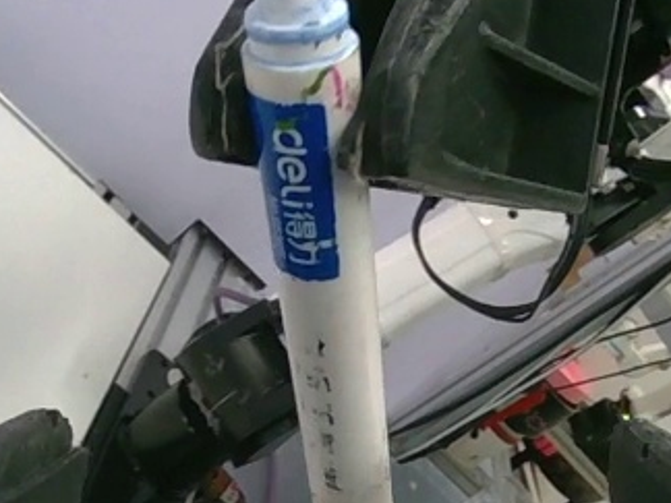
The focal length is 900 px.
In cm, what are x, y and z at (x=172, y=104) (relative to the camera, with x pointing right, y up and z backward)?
(-14.2, 12.7, -80.6)

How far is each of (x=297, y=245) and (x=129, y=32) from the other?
0.700m

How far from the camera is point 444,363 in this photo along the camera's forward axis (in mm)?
912

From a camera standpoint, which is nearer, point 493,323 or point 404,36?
point 404,36

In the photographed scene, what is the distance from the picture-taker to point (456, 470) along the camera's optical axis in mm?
1012

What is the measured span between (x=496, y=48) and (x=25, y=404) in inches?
18.94

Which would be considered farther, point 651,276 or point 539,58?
point 651,276

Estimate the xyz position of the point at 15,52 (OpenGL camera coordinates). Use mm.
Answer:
(-274, 170, -798)

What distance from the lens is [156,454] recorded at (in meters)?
0.571

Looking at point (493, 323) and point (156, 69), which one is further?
point (493, 323)

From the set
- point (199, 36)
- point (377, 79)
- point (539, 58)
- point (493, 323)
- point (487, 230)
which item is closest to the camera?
point (377, 79)

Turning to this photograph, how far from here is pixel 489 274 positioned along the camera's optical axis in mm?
552

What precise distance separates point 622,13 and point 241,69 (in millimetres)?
97

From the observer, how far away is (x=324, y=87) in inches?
4.39

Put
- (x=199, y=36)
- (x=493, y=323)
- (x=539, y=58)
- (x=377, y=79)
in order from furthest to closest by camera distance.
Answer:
(x=493, y=323)
(x=199, y=36)
(x=539, y=58)
(x=377, y=79)

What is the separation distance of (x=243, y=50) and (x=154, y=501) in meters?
0.516

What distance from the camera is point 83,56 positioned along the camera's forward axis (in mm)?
794

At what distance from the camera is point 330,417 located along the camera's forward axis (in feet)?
0.480

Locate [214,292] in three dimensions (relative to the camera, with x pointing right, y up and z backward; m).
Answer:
(-0.109, -0.039, -0.819)

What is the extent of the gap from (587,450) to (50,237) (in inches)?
43.03

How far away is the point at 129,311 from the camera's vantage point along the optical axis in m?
0.707

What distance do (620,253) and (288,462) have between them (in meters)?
0.369

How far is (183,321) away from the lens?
747mm
